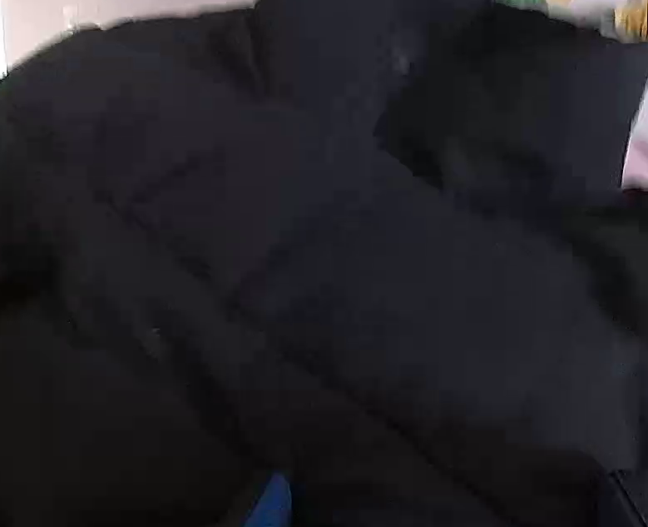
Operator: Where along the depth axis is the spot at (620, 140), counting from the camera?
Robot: about 202 mm
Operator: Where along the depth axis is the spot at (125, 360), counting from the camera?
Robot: about 141 mm
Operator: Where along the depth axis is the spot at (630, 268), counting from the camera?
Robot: about 154 mm
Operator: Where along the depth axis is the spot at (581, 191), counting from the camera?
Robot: about 209 mm
